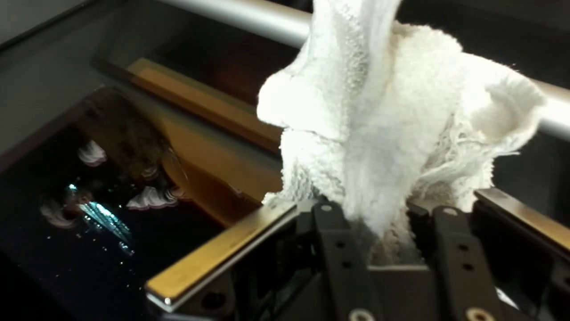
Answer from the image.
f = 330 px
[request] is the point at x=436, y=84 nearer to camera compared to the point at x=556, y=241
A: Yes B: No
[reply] B
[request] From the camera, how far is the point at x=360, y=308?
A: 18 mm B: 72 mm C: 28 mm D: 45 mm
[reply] B
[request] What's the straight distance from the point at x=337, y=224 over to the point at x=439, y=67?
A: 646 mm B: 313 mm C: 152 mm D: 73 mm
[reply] D
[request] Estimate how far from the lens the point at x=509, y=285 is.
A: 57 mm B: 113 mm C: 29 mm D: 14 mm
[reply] B
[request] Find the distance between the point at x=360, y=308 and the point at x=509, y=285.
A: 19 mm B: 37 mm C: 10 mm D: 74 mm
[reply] D
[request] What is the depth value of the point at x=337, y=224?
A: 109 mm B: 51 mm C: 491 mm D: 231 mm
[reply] A
